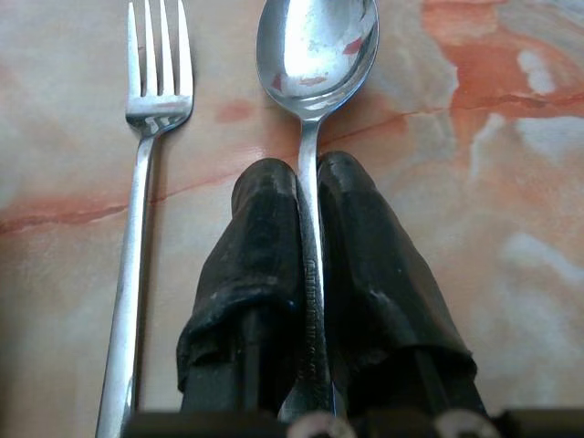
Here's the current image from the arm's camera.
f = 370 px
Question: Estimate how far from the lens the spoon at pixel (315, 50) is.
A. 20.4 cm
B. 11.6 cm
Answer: B

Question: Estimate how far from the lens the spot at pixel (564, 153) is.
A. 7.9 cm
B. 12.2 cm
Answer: B

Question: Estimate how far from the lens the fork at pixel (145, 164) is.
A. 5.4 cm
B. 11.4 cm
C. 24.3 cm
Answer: B

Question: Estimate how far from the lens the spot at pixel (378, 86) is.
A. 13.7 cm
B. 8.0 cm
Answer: A

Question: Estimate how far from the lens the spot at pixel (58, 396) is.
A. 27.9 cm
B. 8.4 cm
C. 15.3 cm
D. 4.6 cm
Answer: B

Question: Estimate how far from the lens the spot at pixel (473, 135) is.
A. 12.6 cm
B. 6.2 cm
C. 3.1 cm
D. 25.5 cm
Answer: A

